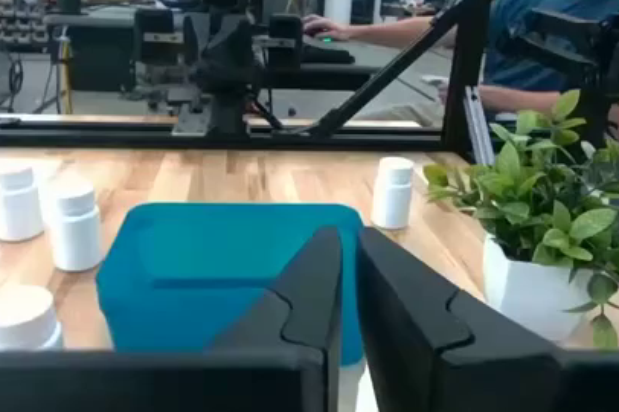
If something is placed just left of the white cap located at (20, 312) in the picture, is it on the side of the white cap located at (20, 312) that faces the bottle located at (394, 180)?
No

An instruction says 'move ___ from the white cap located at (20, 312) to reach the bottle located at (394, 180)' in the camera's view. Which word would make it wrong, right or left?
Left

Does `assert z(the white cap located at (20, 312)) >= z(the bottle located at (394, 180))` pass, with z the distance along the camera's optical axis?
No

